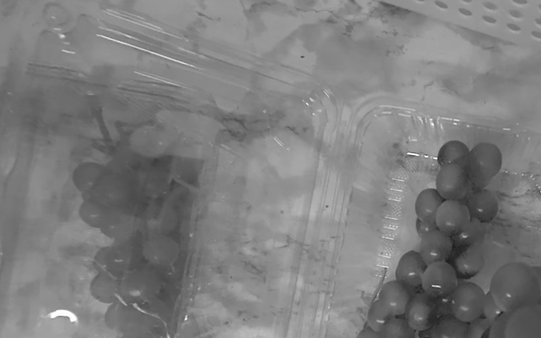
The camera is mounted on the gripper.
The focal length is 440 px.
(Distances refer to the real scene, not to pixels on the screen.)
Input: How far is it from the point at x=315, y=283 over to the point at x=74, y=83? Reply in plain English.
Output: Looks like 215 millimetres.
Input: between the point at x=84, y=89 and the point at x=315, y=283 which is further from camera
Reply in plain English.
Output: The point at x=84, y=89 is the farther one.
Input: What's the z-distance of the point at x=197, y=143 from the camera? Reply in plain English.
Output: 331 millimetres, roughly.
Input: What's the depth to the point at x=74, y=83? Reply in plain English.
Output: Estimated at 375 millimetres.
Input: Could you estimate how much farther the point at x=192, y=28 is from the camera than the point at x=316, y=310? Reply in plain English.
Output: by 69 millimetres
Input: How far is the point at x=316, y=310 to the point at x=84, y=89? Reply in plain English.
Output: Roughly 217 millimetres in a straight line.
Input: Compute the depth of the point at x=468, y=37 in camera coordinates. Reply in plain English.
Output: Roughly 271 millimetres from the viewpoint.
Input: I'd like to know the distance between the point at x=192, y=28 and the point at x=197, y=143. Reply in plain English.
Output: Somewhere around 74 millimetres.
